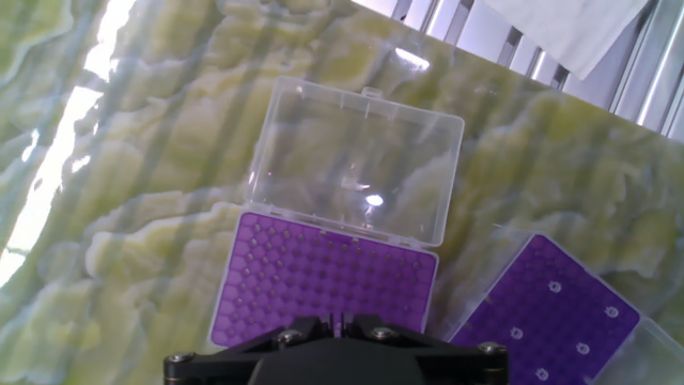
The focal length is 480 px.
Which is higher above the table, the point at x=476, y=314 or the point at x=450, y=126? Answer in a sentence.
The point at x=476, y=314 is higher.
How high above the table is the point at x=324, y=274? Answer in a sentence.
Its height is 0.044m.
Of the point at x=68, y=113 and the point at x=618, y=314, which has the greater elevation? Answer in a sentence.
The point at x=618, y=314 is higher.
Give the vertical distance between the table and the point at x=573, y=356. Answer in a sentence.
Its height is 0.045m.
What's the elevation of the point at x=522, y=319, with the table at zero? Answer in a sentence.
Its height is 0.045m.
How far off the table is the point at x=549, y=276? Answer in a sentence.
It's 0.045m up.
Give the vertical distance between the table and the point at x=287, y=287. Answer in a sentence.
Its height is 0.044m.
